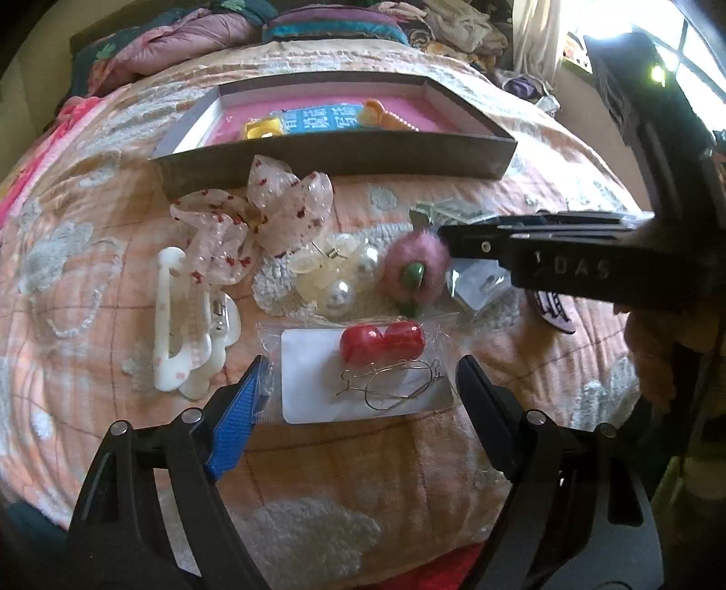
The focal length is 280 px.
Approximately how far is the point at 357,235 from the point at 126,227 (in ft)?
0.60

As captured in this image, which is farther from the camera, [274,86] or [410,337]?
[274,86]

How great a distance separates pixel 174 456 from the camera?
5.0cm

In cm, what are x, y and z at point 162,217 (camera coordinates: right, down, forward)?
(-14.8, -5.3, 16.4)

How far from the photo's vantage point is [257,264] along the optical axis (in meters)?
0.15

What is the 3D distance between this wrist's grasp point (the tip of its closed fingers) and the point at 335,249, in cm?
5.6

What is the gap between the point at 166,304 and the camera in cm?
10.9

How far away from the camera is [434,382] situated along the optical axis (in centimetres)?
10.9

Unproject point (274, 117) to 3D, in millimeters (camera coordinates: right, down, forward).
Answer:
(-85, -166, 225)

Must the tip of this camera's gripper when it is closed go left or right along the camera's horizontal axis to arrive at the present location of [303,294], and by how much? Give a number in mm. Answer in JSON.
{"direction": "left", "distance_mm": 29}

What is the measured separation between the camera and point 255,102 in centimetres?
29.2

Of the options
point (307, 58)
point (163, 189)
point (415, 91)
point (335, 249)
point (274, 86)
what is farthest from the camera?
point (307, 58)

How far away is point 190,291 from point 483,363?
151 mm

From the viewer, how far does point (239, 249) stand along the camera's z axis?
11.9 cm

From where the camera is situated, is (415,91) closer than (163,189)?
No

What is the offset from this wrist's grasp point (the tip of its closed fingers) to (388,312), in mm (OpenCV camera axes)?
(14, -23, 14)

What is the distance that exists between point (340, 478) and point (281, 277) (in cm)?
10.6

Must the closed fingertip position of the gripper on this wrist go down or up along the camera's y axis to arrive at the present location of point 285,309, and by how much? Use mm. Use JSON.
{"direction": "up", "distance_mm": 25}

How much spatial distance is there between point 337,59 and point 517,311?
0.66 m

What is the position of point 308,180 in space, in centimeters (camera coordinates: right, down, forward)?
(-2.4, -5.0, 12.0)

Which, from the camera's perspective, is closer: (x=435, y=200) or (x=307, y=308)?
(x=307, y=308)

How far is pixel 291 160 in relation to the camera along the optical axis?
0.18 m

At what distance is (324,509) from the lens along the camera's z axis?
0.10 meters

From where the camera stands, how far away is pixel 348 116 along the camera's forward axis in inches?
10.20

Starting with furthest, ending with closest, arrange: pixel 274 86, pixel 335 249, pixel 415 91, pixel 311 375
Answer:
pixel 415 91 > pixel 274 86 > pixel 335 249 > pixel 311 375

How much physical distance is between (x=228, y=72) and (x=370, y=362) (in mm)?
648
